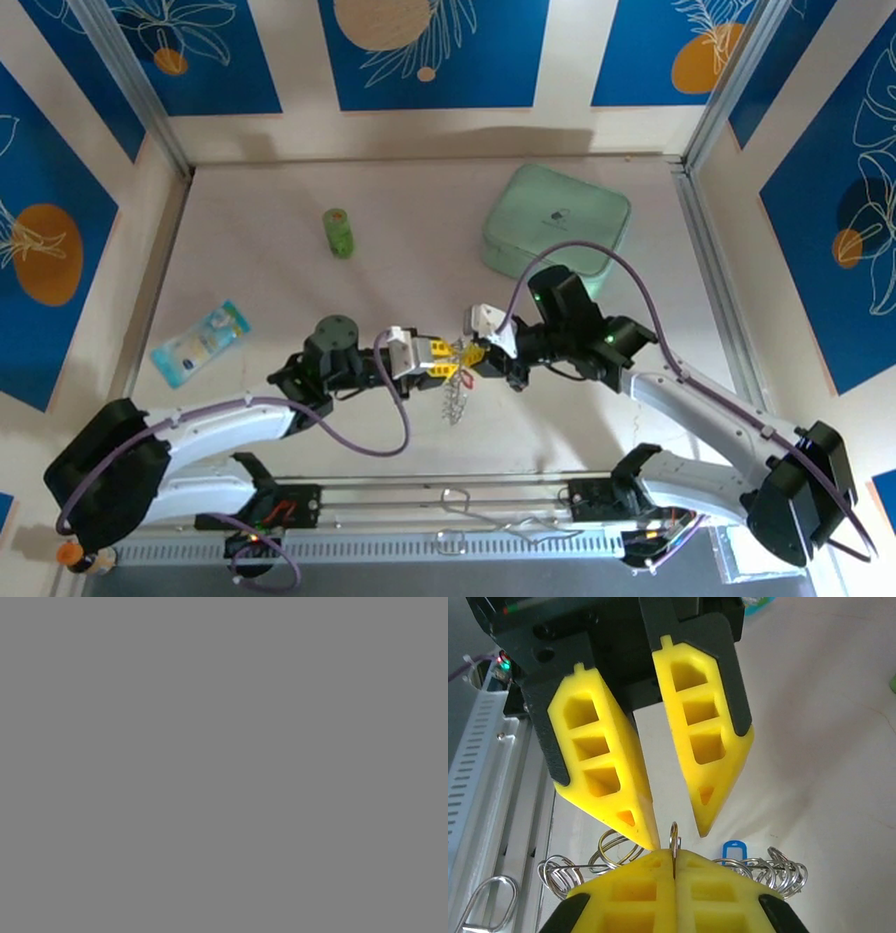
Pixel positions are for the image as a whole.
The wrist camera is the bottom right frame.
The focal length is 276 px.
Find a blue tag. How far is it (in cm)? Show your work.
Pixel: (733, 851)
Endpoints: (722, 849), (747, 851)
Apparent size = √((747 − 722)² + (851 − 849)²) = 25 px
Physical size ≈ 2.4 cm
Distance = focal length × physical size / apparent size = 276 × 2.4 / 25 = 26.5 cm
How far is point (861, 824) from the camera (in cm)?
27.9
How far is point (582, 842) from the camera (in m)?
0.278
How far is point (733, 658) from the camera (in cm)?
8.9
